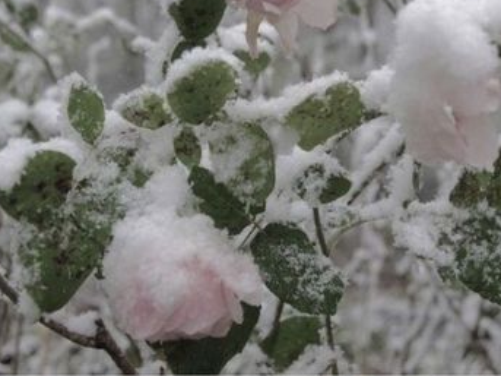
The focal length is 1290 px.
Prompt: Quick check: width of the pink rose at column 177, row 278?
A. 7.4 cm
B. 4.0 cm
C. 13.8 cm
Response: A.

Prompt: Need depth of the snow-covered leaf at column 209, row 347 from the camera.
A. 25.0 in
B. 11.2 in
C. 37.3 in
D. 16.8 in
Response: A.

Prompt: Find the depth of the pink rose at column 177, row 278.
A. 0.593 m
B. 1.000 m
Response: A.

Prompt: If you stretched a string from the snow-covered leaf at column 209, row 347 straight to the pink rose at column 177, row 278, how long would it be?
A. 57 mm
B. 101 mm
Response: A.

